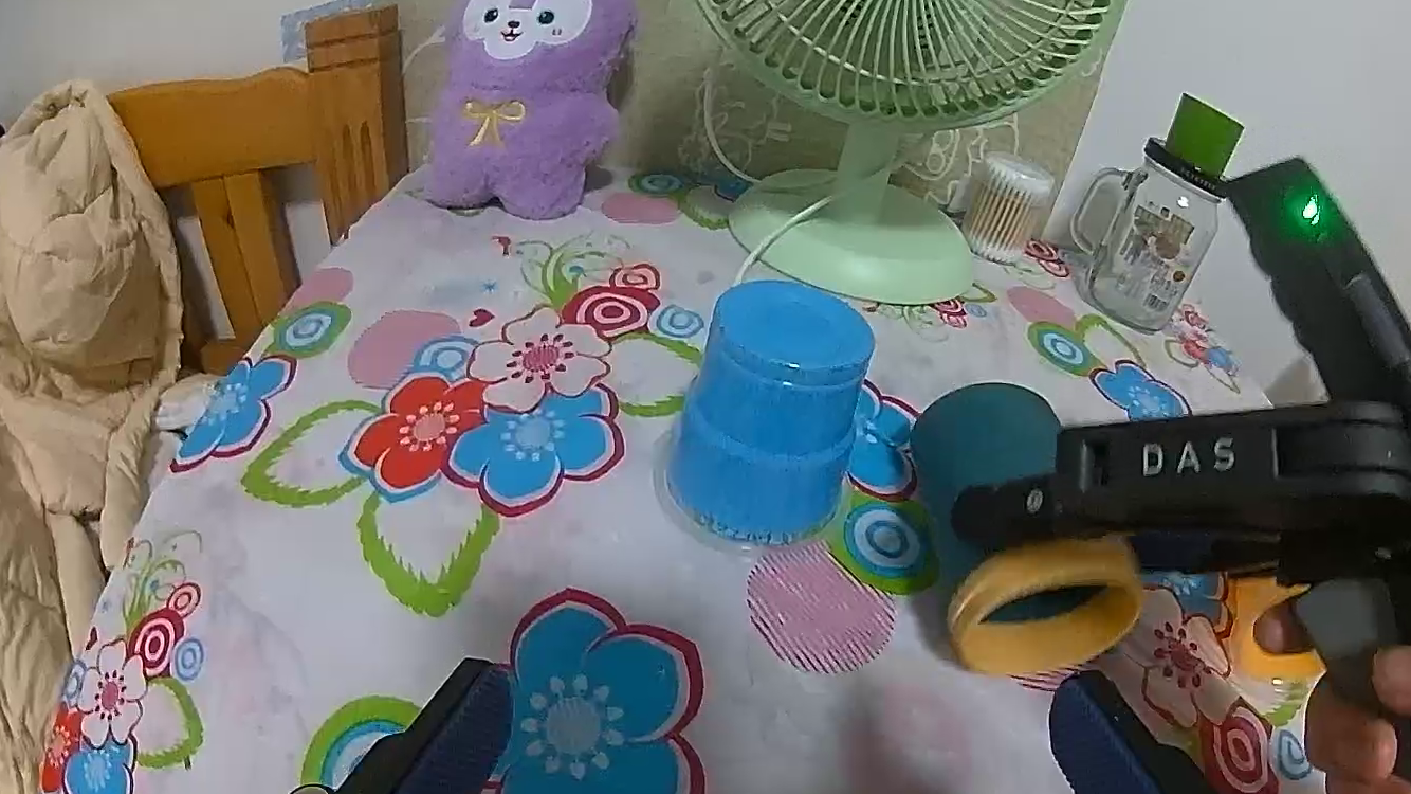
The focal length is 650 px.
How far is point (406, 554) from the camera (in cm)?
20.9
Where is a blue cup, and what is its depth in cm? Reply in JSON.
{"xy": [759, 458], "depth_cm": 21.1}
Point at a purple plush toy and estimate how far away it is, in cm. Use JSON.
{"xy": [543, 23], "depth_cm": 31.7}
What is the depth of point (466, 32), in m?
0.317
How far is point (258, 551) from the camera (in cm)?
19.3
